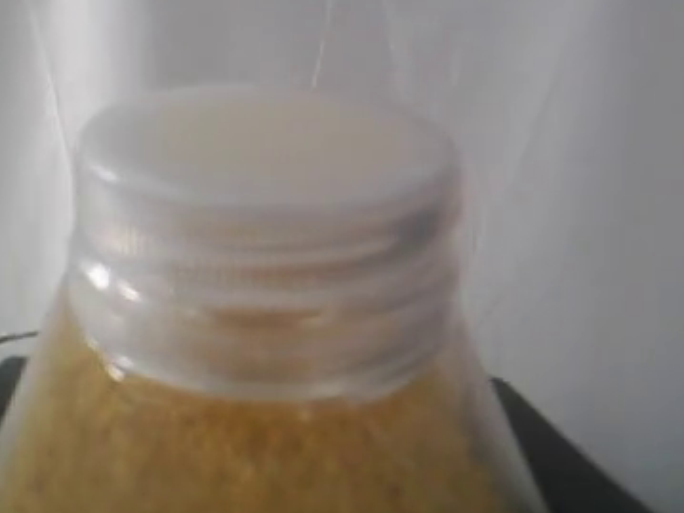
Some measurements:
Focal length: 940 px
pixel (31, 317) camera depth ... 28.6 inches
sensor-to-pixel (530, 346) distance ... 26.4 inches
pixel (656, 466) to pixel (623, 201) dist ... 8.1 inches
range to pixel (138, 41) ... 23.8 inches
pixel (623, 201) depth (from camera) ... 24.1 inches
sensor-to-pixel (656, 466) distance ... 27.7 inches
